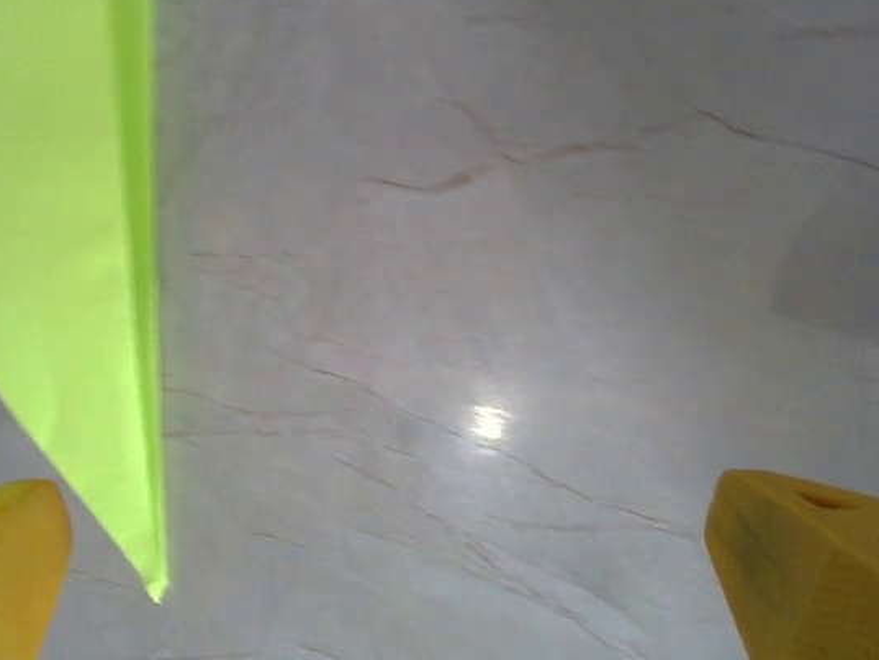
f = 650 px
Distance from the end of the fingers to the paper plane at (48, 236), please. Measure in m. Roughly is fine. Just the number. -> 0.11
